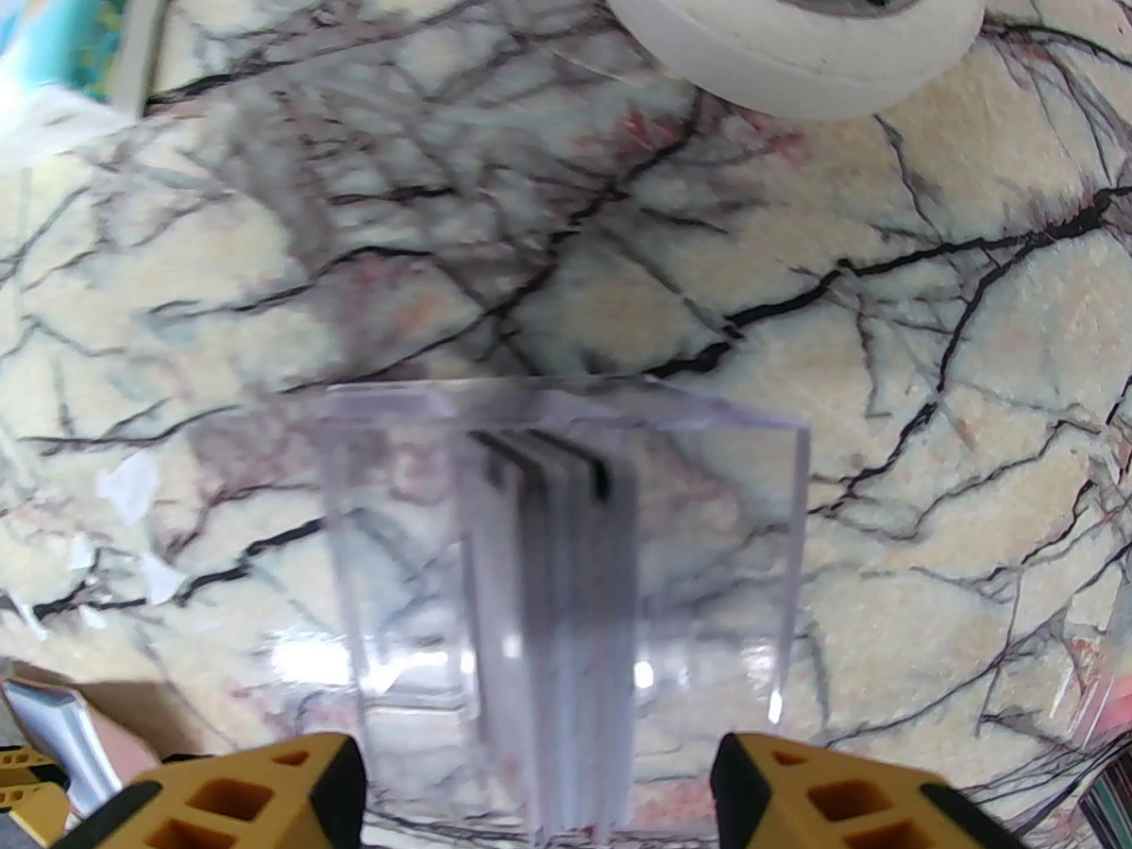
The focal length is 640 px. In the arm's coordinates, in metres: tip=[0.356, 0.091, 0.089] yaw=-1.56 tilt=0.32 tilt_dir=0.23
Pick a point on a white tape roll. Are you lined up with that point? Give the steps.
White tape roll: pixel (752, 45)
Going straight down, the gripper lands at: (565, 656)
Error right in the image: about 0.043 m
Error up in the image: about 0.125 m
Image right, in the arm's axes = (cos(yaw), sin(yaw)) = (cos(-1.56), sin(-1.56)) = (0.011, -1.000)
Image up, in the arm's axes = (-sin(yaw), cos(yaw)) = (1.000, 0.011)
Move = error right * image right + error up * image up = 0.043 * (0.011, -1.000) + 0.125 * (1.000, 0.011) = (0.125, -0.042) m
New position = tip + move = (0.356, 0.091) + (0.125, -0.042) = (0.481, 0.049) m
Length of the move = sqrt(0.125^2 + (-0.042)^2) = 0.132 m
Lined up (within 0.02 m)? 0.132 >= 0.02, so no
